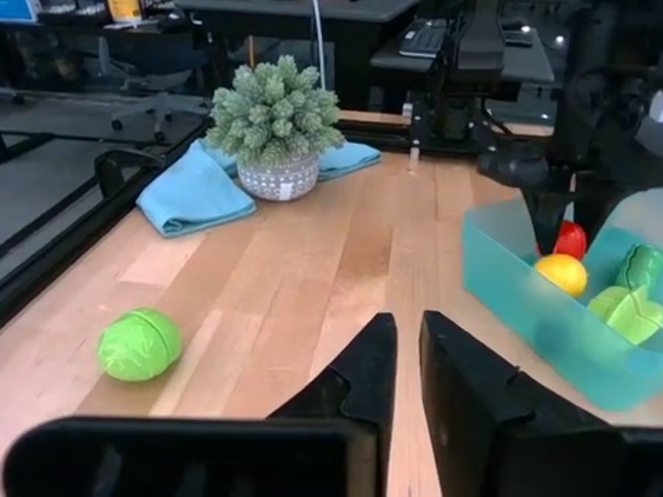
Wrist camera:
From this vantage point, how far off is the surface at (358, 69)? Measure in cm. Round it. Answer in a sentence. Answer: The distance between the lens and the surface at (358, 69) is 91cm.
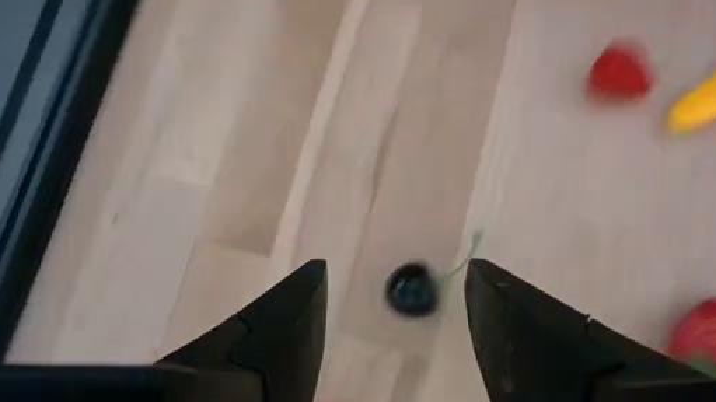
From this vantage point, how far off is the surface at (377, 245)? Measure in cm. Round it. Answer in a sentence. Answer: The distance between the lens and the surface at (377, 245) is 23cm.
